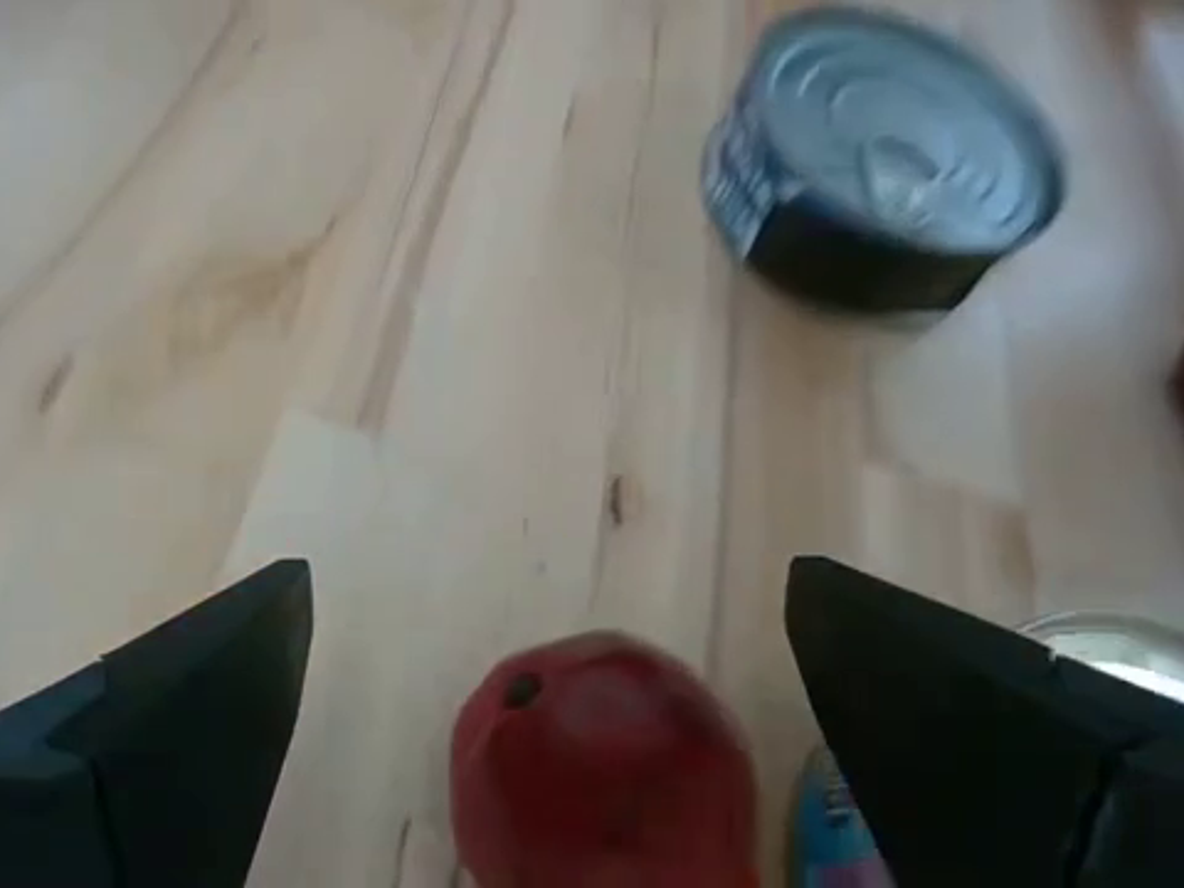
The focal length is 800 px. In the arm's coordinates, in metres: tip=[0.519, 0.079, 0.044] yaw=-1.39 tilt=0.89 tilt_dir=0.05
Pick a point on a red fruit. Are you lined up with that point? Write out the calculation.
Red fruit: at (605, 751)
Where the gripper would land, going straight down: (502, 681)
Gap right in the image ≈ 0.007 m
Gap up in the image ≈ -0.020 m
Image right, in the arm's axes = (cos(yaw), sin(yaw)) = (cos(-1.39), sin(-1.39)) = (0.180, -0.984)
Image up, in the arm's axes = (-sin(yaw), cos(yaw)) = (0.984, 0.180)
Move = gap right × image right + gap up × image up = 0.007 × (0.180, -0.984) + (-0.020) × (0.984, 0.180) = (-0.018, -0.010) m
Target = tip + move = (0.519, 0.079) + (-0.018, -0.010) = (0.501, 0.069) m
Distance to move = √((-0.018)² + (-0.010)²) = 0.021 m
Lined up (within 0.02 m)? 0.021 ≥ 0.02, so no
